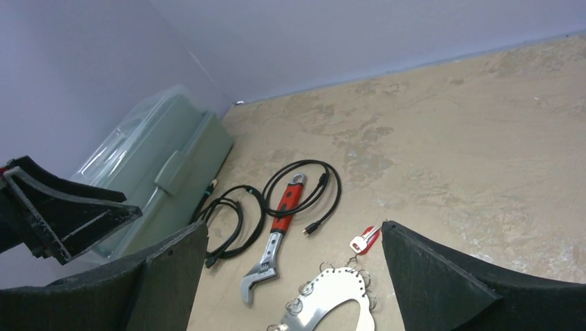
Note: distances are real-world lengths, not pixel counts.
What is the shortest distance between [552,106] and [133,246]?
74.0cm

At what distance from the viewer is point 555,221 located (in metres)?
0.34

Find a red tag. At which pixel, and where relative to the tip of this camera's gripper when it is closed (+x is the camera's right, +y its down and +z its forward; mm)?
(369, 244), offset (104, 83, 287)

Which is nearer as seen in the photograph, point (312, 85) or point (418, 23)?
point (418, 23)

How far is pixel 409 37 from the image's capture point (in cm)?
64.0

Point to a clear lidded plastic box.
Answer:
(159, 172)

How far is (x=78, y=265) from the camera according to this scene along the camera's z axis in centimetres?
68.9

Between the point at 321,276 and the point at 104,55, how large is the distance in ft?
2.48

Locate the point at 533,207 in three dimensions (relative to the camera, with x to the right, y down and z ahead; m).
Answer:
(0.284, 0.047, 0.358)

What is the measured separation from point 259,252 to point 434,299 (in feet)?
1.53

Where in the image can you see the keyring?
(332,303)

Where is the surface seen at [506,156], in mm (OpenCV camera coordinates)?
(291, -18, 417)

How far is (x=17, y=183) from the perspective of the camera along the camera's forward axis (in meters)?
0.27

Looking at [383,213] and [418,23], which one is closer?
[383,213]

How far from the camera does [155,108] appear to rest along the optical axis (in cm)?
66.9

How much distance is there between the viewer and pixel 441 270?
8.7 centimetres

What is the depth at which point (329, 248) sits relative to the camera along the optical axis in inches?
18.34

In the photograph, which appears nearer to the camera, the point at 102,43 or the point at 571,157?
the point at 571,157

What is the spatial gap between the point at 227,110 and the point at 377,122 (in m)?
0.62

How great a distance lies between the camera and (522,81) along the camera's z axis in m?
0.49
